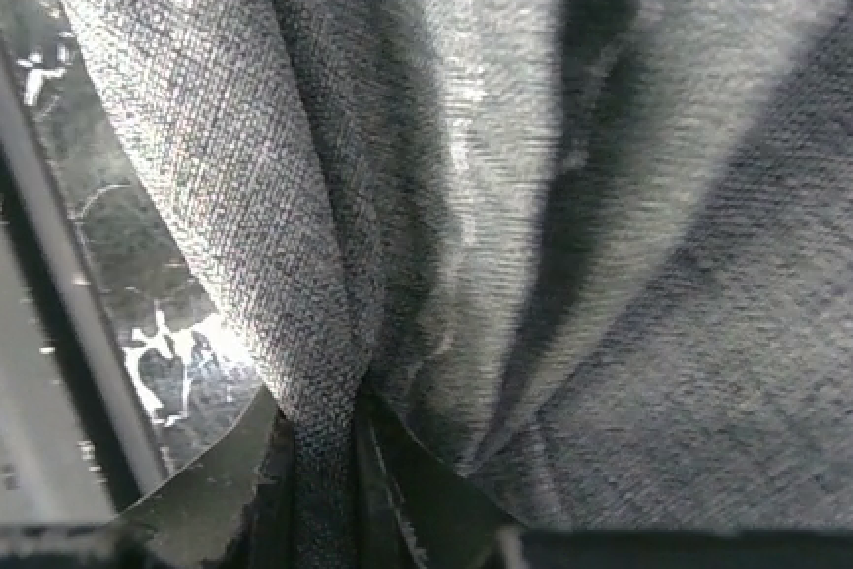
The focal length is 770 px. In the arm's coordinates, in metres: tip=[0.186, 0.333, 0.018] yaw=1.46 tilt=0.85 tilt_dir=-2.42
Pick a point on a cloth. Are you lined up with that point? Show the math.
Cloth: pixel (653, 10)
Where the gripper would land if lowered straight down: (359, 375)
Error right in the picture ≈ 0.059 m
Error up in the picture ≈ 0.069 m
Picture right, in the arm's axes = (cos(yaw), sin(yaw)) = (cos(1.46), sin(1.46)) = (0.111, 0.994)
Picture up, in the arm's axes = (-sin(yaw), cos(yaw)) = (-0.994, 0.111)
Move = error right × picture right + error up × picture up = 0.059 × (0.111, 0.994) + 0.069 × (-0.994, 0.111) = (-0.062, 0.066) m
Goal = tip + move = (0.186, 0.333) + (-0.062, 0.066) = (0.124, 0.399) m
Distance to move = √((-0.062)² + 0.066²) = 0.091 m
Lined up (within 0.02 m)? 0.091 ≥ 0.02, so no
